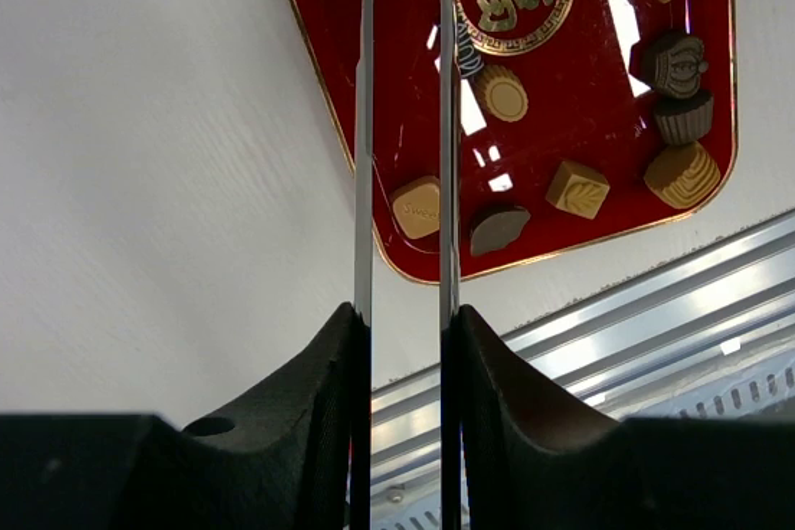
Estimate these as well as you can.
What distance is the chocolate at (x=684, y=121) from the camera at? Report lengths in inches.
9.6
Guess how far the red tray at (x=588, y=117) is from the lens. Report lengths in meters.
0.257
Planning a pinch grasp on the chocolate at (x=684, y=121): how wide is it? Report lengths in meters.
0.023
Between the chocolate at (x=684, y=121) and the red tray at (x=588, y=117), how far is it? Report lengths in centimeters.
4.1
